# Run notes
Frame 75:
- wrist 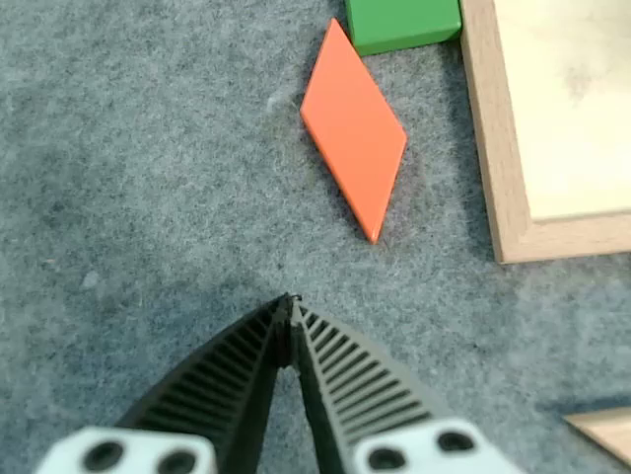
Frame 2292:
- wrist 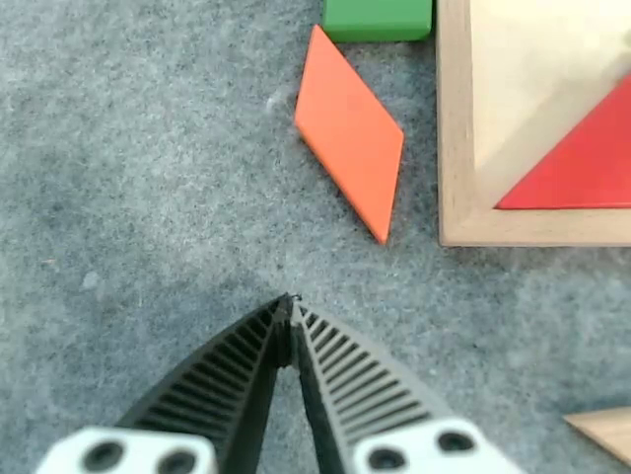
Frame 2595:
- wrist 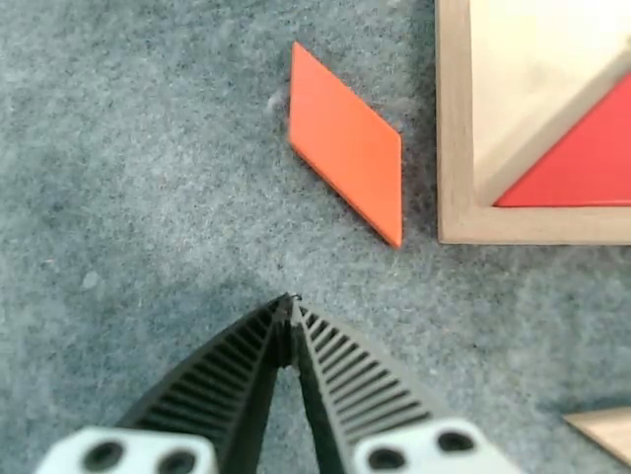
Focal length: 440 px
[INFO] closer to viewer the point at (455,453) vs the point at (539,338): the point at (455,453)
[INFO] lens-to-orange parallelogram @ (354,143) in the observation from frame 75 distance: 13.6 cm
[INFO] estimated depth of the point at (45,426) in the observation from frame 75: 14.6 cm
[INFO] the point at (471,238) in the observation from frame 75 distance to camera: 13.5 cm
